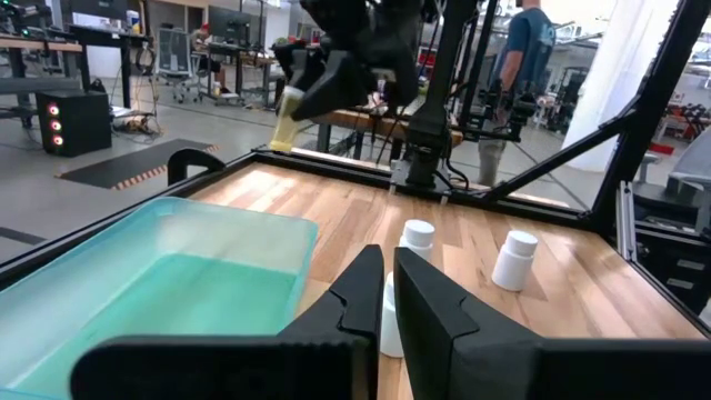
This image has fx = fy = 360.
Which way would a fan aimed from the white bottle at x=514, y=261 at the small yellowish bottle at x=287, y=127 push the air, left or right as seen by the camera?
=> left
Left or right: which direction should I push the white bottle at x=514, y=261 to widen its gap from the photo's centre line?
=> right
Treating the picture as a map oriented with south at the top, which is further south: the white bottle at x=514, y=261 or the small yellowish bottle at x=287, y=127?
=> the small yellowish bottle
